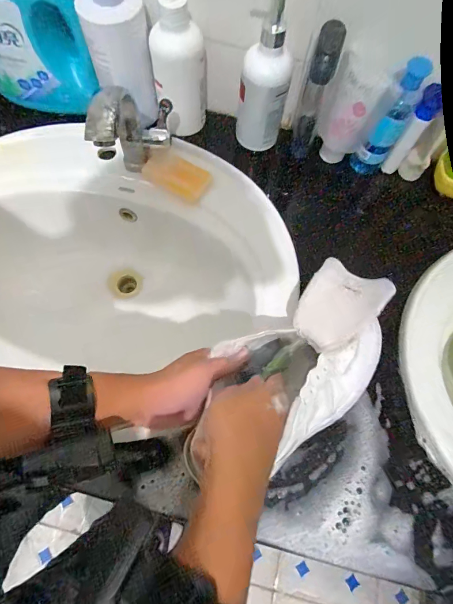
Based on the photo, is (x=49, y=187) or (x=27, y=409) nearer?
(x=27, y=409)

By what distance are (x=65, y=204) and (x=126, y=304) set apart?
18.2 cm

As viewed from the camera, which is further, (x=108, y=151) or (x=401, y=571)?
(x=108, y=151)

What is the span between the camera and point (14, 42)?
0.459 metres

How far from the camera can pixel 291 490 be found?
0.398m

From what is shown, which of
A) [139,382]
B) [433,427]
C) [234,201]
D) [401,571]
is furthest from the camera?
[234,201]

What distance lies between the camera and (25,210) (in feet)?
1.707

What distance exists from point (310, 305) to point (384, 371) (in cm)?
14.9

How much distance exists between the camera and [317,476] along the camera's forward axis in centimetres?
40.4

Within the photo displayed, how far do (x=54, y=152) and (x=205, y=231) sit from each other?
256 millimetres

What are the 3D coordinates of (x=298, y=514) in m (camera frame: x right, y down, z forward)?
(0.081, 0.242, 0.389)

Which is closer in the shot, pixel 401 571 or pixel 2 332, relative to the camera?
pixel 401 571

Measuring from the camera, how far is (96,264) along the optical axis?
581 mm

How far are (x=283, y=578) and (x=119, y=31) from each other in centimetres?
134.8

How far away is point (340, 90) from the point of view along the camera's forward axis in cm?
46.9

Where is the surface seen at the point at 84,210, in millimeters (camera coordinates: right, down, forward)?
(-222, -143, 535)

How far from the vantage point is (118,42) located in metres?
0.448

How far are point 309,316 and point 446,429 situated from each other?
23.5 centimetres

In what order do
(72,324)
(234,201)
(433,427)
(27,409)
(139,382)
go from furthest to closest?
1. (72,324)
2. (234,201)
3. (433,427)
4. (139,382)
5. (27,409)

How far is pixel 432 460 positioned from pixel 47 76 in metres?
0.726

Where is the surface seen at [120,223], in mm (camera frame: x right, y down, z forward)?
(-171, -127, 554)

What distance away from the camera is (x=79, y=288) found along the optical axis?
58.0cm

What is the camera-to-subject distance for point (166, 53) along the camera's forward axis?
443 mm
